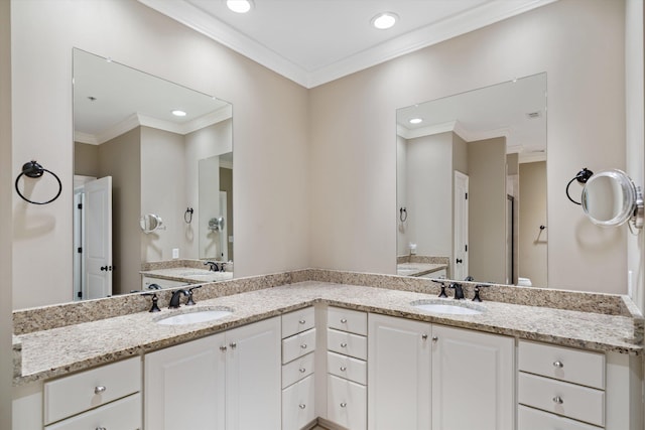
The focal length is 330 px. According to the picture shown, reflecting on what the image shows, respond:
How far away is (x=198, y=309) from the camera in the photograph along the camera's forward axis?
202cm

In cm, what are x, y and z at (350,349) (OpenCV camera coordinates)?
(18, 86, 213)

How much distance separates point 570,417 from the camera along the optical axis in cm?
143

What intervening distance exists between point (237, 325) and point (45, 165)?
47.3 inches

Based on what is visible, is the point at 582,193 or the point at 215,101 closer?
the point at 582,193

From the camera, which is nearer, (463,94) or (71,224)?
(71,224)

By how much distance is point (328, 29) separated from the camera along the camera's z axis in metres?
2.37

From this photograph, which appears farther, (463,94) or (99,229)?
(463,94)

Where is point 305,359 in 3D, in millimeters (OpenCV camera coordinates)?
(-110, 950, 2205)

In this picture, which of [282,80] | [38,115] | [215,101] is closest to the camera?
[38,115]

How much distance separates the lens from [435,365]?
1801 mm

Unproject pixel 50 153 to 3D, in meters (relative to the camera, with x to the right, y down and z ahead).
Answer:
(-1.30, -0.29, 1.60)

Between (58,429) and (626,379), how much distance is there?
215 cm

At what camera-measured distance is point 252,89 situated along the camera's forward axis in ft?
8.59

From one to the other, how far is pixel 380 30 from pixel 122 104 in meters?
1.77

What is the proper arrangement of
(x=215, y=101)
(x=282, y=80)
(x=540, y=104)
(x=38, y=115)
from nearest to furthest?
(x=38, y=115)
(x=540, y=104)
(x=215, y=101)
(x=282, y=80)

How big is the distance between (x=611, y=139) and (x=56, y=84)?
9.35 feet

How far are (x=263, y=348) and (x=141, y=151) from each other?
53.7 inches

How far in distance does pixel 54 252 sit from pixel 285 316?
48.6 inches

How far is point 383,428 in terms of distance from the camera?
198cm

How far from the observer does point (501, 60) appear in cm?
214

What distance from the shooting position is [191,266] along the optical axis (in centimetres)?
221

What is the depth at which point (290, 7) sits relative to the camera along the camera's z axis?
213cm
